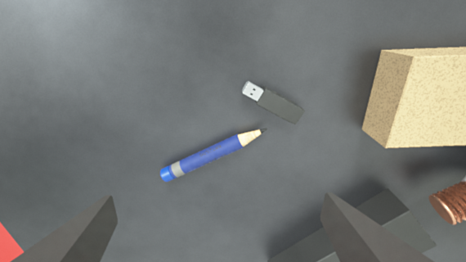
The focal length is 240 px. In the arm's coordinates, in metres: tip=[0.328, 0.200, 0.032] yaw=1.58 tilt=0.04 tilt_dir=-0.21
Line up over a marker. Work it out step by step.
Marker: at (208, 155)
Going straight down, the gripper lands at: (220, 138)
Gap right in the picture: about -0.009 m
Gap up in the picture: about -0.008 m
Picture right, in the arm's axes = (cos(yaw), sin(yaw)) = (cos(1.58), sin(1.58)) = (-0.009, 1.000)
Picture up, in the arm's axes = (-sin(yaw), cos(yaw)) = (-1.000, -0.009)
Move = gap right * picture right + gap up * picture up = -0.009 * (-0.009, 1.000) + (-0.008) * (-1.000, -0.009) = (0.008, -0.009) m
Target = tip + move = (0.328, 0.200) + (0.008, -0.009) = (0.336, 0.191) m
Length of the move = sqrt(0.008^2 + (-0.009)^2) = 0.012 m
Lined up before moving (within 0.02 m)? 0.012 < 0.02, so yes
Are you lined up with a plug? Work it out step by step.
Plug: at (274, 102)
Going straight down, the gripper lands at: (220, 138)
Gap right in the picture: about 0.036 m
Gap up in the picture: about 0.033 m
Picture right, in the arm's axes = (cos(yaw), sin(yaw)) = (cos(1.58), sin(1.58)) = (-0.009, 1.000)
Picture up, in the arm's axes = (-sin(yaw), cos(yaw)) = (-1.000, -0.009)
Move = gap right * picture right + gap up * picture up = 0.036 * (-0.009, 1.000) + 0.033 * (-1.000, -0.009) = (-0.033, 0.036) m
Target = tip + move = (0.328, 0.200) + (-0.033, 0.036) = (0.295, 0.236) m
Length of the move = sqrt((-0.033)^2 + 0.036^2) = 0.049 m
Lined up (within 0.02 m)? 0.049 >= 0.02, so no
